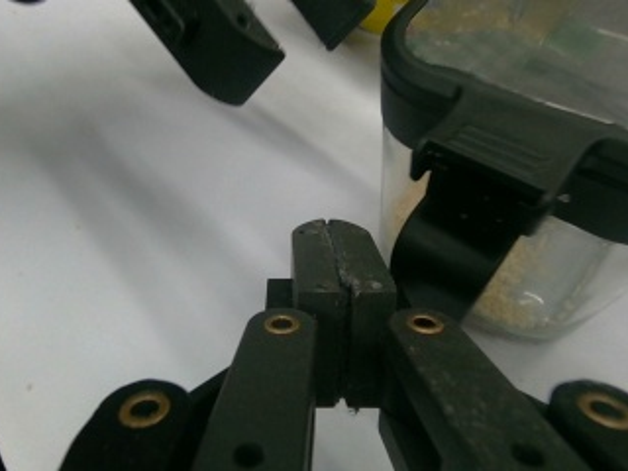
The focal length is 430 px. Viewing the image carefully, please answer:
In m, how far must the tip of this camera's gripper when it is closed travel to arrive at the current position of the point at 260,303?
0.05

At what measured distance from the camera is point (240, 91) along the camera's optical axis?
4.00 inches

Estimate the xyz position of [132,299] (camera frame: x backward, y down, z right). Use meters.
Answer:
(-0.166, 0.025, -0.073)

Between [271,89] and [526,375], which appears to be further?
[271,89]

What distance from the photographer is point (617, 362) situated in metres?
0.13

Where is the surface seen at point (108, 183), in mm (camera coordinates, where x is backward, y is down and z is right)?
(-200, -25, -99)

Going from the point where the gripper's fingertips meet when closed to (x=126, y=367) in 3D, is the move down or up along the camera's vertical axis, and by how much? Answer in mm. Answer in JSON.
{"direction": "down", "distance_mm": 40}

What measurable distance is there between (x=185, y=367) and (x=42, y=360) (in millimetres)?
60

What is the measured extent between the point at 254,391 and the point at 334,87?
7.14 inches

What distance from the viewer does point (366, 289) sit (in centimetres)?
7.7

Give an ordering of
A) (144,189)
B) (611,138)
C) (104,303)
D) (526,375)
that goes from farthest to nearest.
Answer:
(144,189), (104,303), (526,375), (611,138)

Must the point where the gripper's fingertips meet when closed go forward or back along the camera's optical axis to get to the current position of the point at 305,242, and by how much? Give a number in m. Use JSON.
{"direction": "back", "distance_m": 0.019}

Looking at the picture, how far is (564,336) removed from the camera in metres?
0.14

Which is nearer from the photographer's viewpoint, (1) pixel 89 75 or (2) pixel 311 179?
(2) pixel 311 179

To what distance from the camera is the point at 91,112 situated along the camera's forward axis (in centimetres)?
23.0

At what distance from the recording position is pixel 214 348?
151mm

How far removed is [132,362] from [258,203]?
0.08m

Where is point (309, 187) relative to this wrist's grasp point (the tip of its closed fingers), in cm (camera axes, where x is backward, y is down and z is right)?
(-6.9, -2.9, -0.6)

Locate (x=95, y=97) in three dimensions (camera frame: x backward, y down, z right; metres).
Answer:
(-0.236, -0.079, -0.125)

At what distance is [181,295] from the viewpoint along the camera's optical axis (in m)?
0.16

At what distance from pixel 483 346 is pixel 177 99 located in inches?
7.42

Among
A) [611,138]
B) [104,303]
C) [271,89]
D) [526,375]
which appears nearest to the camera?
[611,138]

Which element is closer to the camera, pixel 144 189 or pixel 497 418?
pixel 497 418

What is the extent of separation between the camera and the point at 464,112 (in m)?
0.09

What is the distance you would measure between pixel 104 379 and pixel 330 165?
12.2cm

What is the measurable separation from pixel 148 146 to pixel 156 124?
1.5 cm

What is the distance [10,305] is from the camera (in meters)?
0.17
